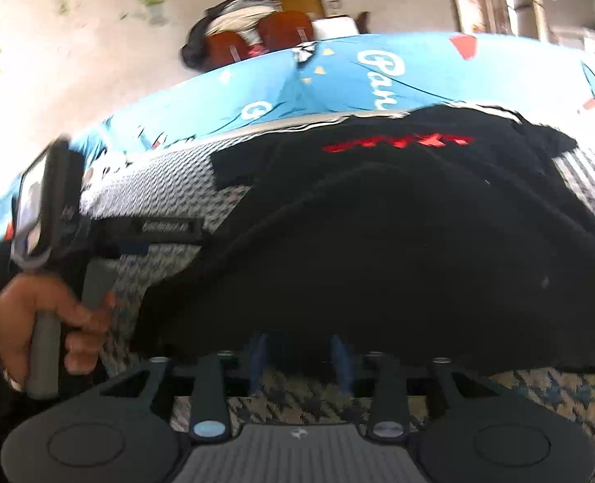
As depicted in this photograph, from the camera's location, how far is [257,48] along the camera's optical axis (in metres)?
1.648

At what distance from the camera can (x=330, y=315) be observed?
19.8 cm

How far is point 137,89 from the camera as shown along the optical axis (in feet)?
4.597

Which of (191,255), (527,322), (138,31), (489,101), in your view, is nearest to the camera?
(527,322)

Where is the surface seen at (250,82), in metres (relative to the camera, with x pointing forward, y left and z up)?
(0.623, 0.105, 0.367)

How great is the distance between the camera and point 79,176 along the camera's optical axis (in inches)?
6.84

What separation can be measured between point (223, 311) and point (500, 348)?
0.195 m

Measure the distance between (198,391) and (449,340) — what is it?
14.9 cm

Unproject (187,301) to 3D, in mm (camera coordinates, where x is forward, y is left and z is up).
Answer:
(238, 91, -48)

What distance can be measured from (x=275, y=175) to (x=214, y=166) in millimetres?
136

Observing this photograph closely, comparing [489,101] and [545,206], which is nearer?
[545,206]

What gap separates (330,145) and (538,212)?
30.2cm

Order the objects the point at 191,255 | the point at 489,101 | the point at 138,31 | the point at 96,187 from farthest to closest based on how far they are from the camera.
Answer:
the point at 138,31, the point at 96,187, the point at 489,101, the point at 191,255

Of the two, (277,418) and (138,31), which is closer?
(277,418)

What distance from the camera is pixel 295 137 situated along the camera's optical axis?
482 millimetres

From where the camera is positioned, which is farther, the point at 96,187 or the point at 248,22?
the point at 248,22

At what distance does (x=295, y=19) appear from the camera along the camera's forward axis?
1438mm

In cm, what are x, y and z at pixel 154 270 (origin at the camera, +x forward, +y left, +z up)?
(30.2, 15.4, -2.9)

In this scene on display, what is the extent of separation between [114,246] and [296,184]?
0.725 feet

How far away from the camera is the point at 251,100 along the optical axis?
0.639 metres

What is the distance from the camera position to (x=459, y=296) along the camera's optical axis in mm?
180

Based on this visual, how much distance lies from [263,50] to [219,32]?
30.6cm

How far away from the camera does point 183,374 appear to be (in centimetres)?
7.9
